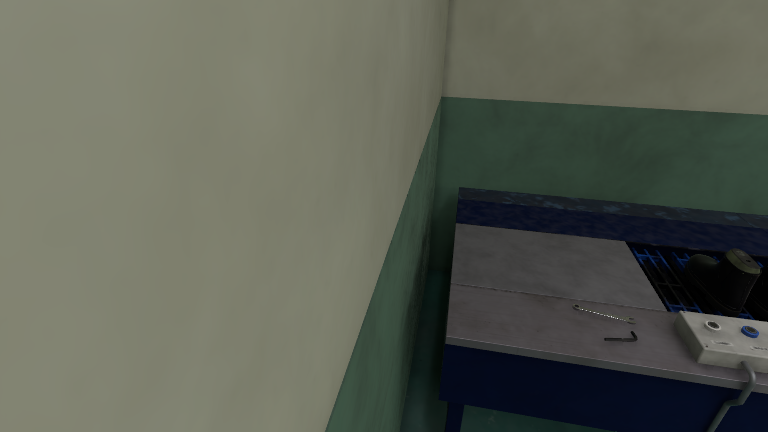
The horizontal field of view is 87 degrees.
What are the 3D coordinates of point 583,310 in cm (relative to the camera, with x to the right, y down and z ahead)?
(60.7, 28.8, 124.1)

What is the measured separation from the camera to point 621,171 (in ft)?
6.96

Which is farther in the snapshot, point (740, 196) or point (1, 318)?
point (740, 196)

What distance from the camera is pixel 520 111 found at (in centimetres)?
208.0

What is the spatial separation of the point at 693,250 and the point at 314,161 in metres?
1.81

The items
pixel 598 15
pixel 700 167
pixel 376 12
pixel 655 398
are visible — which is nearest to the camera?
pixel 376 12

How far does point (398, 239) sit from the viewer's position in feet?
3.16

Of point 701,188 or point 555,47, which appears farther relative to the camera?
point 701,188

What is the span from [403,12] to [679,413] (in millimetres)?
1277

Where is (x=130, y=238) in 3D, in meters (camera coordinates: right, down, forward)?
(-0.099, 0.009, 0.159)

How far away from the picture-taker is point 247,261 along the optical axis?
9.98 inches

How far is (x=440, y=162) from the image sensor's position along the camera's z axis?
7.514 feet

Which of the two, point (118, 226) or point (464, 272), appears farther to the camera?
point (464, 272)

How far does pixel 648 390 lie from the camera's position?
1122 millimetres

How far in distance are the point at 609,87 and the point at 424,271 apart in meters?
1.29

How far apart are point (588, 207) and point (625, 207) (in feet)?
0.58

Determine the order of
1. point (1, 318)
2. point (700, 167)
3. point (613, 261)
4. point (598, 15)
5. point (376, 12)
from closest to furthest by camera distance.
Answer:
point (1, 318)
point (376, 12)
point (613, 261)
point (598, 15)
point (700, 167)

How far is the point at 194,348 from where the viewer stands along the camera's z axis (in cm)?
20.8

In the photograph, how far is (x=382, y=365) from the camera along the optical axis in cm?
91.8

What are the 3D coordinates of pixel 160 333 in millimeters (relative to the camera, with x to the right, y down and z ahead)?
(-100, 52, 182)

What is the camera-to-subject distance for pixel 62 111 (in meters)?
0.13

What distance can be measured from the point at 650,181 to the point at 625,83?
54.1cm

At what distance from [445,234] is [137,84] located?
2397mm
